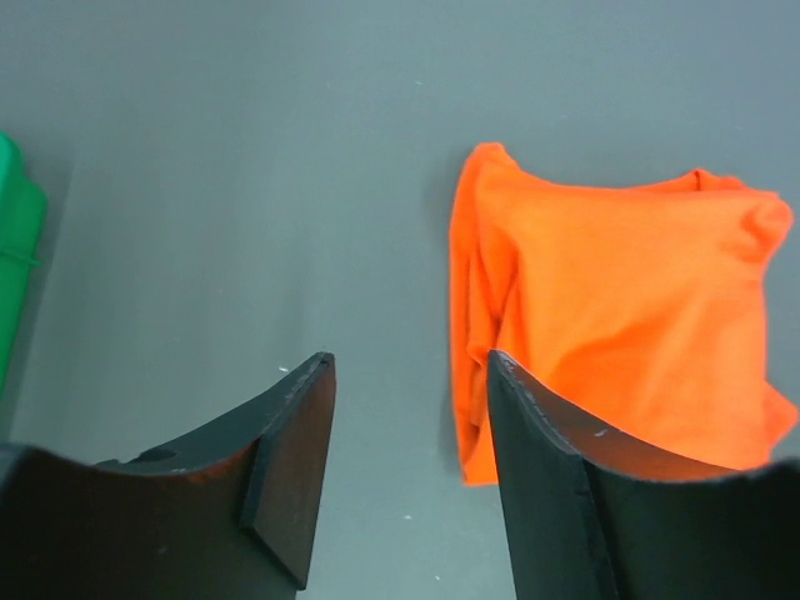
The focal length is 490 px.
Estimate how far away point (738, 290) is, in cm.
32.0
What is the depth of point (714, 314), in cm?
31.5
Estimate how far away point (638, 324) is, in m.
0.305
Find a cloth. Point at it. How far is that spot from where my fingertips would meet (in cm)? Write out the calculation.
Where the fingertips would meet: at (409, 363), depth ~ 14.9 cm
Cloth: at (623, 294), depth ~ 29.9 cm
Ahead = object depth - fingertip depth = 29.9 - 14.9 = 15.0 cm
Right of the fingertips ~ 13.2 cm
Down from the fingertips ~ -2.3 cm
Distance = sqrt(ahead**2 + right**2 + down**2) = sqrt(15.0**2 + 13.2**2 + (-2.3)**2) = 20.1 cm
